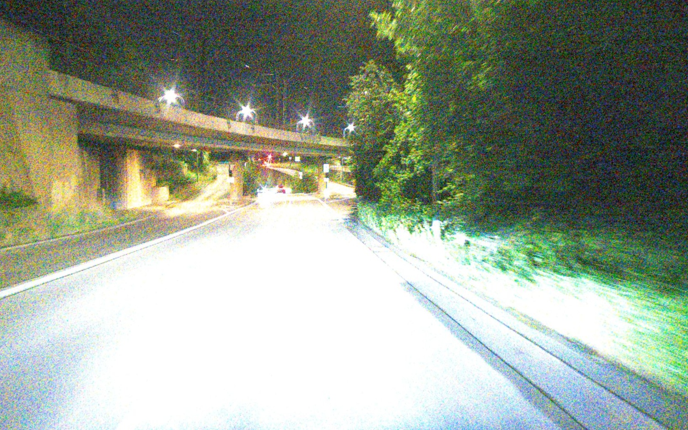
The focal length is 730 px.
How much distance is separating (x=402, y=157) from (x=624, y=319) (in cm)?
1695

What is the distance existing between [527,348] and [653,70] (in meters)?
3.89

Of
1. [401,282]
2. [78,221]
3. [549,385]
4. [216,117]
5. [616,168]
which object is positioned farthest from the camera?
[216,117]

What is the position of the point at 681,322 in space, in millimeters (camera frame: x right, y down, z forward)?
(2658, 802, 5890)

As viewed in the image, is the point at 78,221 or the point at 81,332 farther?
the point at 78,221

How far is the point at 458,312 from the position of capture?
9.83 m

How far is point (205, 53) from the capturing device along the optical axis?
67.5 meters

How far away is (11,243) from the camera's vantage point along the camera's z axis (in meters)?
20.8

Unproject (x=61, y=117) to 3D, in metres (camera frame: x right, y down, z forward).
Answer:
(-12.23, -4.04, 31.28)

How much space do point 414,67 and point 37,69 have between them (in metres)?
19.4

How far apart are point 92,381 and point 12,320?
3318 millimetres

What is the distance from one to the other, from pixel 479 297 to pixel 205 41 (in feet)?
200

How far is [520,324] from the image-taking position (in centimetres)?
864

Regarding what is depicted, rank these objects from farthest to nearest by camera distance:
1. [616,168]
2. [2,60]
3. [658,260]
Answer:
[2,60] → [616,168] → [658,260]

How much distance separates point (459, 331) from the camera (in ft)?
28.2

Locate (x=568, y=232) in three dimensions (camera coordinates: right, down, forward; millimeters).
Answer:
(4055, 292, 13442)

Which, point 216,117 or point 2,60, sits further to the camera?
point 216,117

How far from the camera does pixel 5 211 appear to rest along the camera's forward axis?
2284 cm

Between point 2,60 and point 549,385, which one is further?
point 2,60

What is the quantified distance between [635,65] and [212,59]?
60.9m

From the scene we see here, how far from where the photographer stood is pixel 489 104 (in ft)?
35.3

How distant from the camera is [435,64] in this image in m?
12.3

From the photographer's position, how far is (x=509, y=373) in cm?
651
